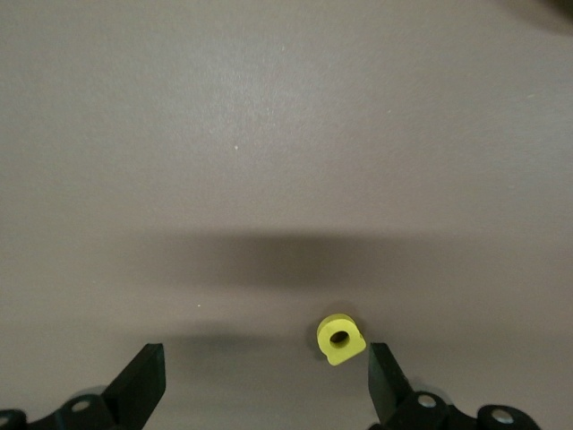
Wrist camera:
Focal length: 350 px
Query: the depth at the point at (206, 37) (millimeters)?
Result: 181
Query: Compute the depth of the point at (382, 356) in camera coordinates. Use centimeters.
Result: 13.4
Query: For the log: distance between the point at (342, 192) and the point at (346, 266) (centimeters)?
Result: 4.3
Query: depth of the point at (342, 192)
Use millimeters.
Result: 194
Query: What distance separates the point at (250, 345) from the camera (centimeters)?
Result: 20.3
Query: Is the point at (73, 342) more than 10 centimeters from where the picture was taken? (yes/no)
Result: Yes
